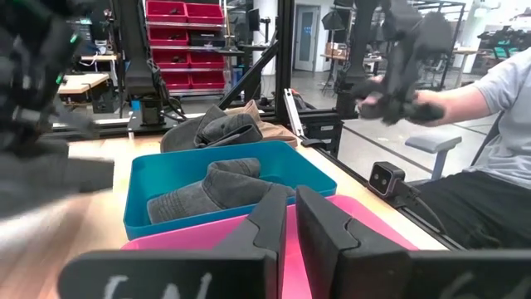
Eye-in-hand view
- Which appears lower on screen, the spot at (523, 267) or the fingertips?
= the spot at (523, 267)
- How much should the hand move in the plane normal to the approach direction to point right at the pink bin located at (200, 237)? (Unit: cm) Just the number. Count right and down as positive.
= -7.6, 11.2
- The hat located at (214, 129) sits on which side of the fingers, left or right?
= left
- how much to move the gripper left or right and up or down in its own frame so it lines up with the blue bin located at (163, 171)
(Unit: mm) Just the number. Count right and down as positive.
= -178, 120
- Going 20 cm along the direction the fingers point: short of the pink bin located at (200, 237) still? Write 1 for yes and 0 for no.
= 0
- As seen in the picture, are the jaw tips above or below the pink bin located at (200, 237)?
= above
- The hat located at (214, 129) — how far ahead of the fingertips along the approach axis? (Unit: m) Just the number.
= 0.419
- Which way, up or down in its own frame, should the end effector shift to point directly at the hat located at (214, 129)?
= down
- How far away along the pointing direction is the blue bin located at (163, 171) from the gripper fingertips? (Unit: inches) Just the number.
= 11.6
